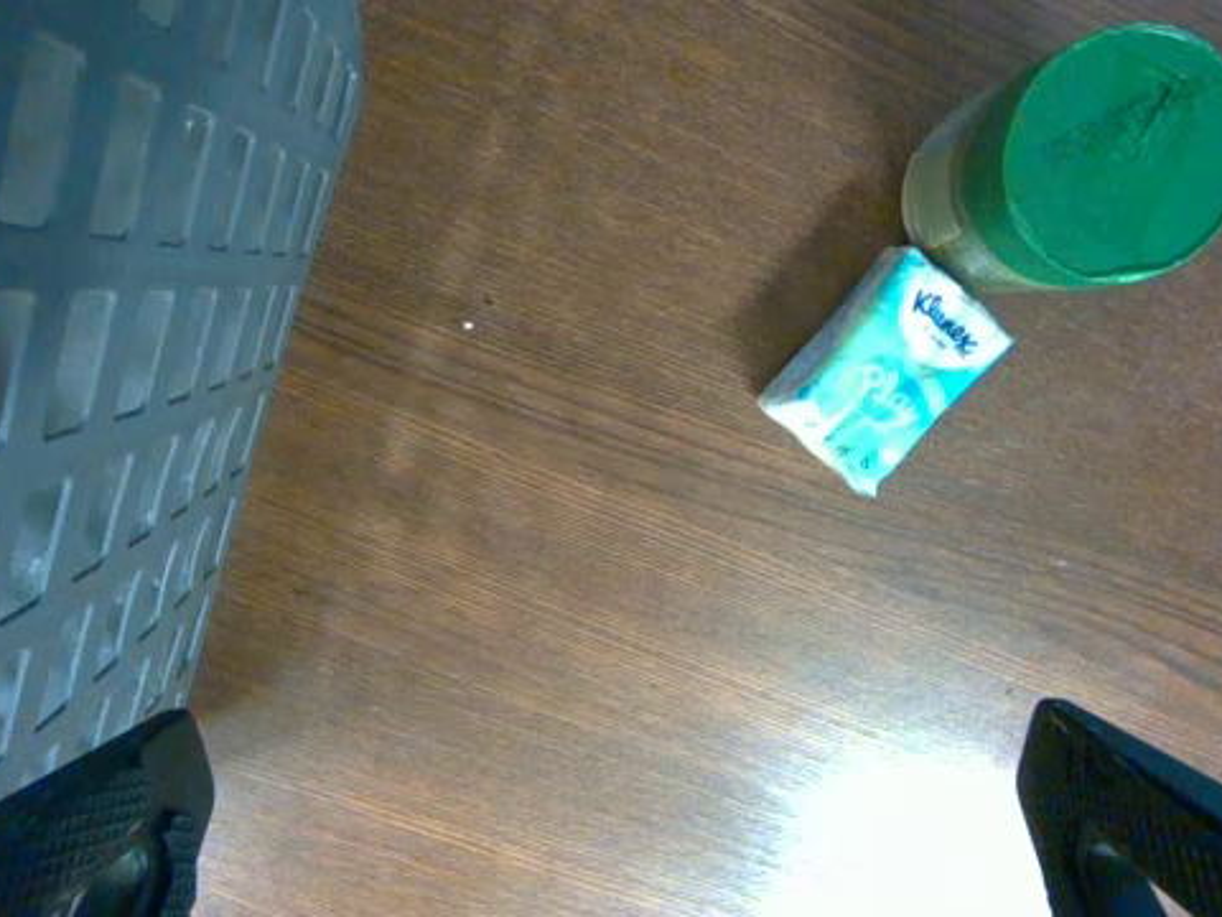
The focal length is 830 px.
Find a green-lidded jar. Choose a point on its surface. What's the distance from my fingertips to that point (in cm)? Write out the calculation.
Where the fingertips would meet: at (611, 752), depth ≈ 9.5 cm
Green-lidded jar: at (1073, 182), depth ≈ 21.6 cm
Ahead = object depth − fingertip depth = 21.6 − 9.5 = 12.1 cm
Right of the fingertips ≈ 12.0 cm
Down from the fingertips ≈ -10.7 cm
Distance = √(ahead² + right² + down²) = √(12.1² + 12.0² + (-10.7)²) = 20.1 cm
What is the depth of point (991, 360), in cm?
28.1
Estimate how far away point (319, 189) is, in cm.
27.3
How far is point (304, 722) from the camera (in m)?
0.338
